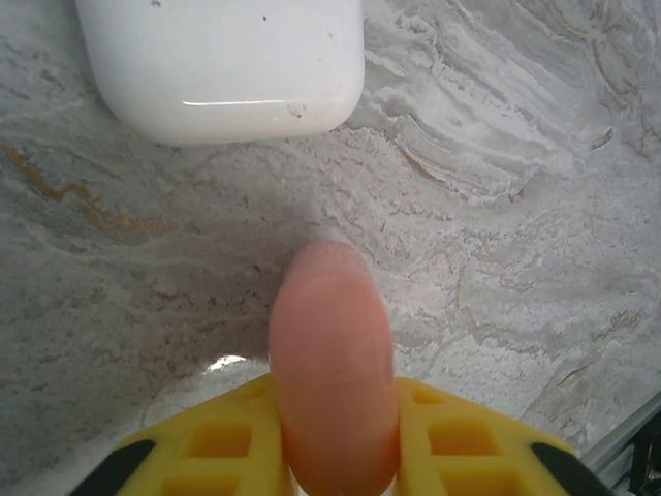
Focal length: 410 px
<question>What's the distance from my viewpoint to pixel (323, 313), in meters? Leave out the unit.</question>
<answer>0.063</answer>
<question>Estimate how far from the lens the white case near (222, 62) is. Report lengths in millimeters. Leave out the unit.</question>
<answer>82</answer>
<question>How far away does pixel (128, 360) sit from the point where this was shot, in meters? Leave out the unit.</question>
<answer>0.089</answer>
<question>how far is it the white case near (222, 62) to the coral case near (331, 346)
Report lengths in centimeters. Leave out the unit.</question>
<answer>6.0</answer>
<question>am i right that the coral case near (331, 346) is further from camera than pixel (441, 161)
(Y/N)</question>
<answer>N</answer>
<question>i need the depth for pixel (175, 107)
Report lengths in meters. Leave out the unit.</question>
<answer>0.081</answer>
